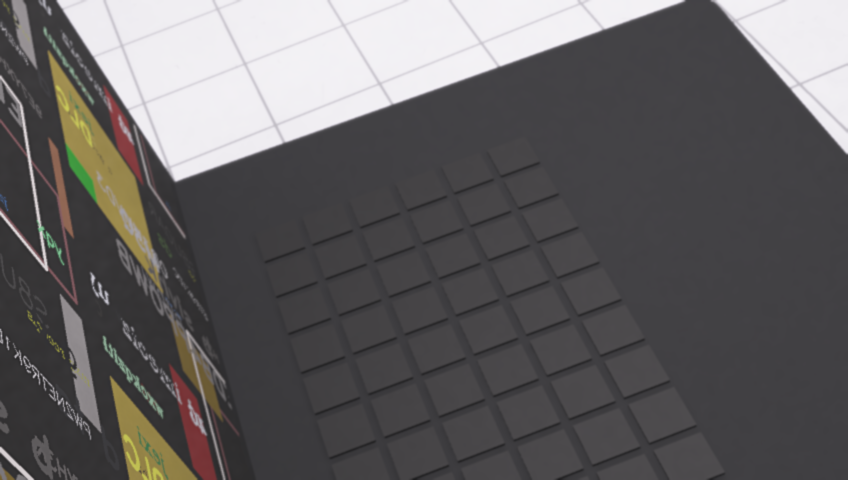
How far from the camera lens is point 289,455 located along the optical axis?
42.7 centimetres

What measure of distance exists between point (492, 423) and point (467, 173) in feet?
0.383

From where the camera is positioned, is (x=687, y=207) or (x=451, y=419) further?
(x=687, y=207)

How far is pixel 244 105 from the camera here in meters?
0.574

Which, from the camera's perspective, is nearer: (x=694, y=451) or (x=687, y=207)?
(x=694, y=451)

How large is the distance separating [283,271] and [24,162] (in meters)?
0.170

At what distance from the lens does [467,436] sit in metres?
0.418

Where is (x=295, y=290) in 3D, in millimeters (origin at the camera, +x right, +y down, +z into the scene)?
(-47, 18, 476)

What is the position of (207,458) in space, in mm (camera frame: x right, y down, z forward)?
(-61, 62, 369)

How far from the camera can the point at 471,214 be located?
0.485m

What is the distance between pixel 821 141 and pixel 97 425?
0.991 ft

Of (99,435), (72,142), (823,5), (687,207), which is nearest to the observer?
(99,435)

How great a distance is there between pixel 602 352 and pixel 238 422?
0.123m

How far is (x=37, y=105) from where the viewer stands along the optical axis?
0.362 m

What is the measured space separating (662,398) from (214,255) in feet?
0.594

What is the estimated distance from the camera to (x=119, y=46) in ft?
2.037

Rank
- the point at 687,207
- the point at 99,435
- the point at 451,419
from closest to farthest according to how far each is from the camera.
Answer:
the point at 99,435 < the point at 451,419 < the point at 687,207

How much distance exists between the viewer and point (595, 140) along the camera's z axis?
501 mm

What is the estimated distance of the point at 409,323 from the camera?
455 mm

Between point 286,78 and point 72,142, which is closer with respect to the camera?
point 72,142

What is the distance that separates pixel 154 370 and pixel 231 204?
16.6cm

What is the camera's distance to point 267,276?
0.484 metres

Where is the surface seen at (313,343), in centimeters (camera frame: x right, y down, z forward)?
(-3.9, 3.6, 45.6)
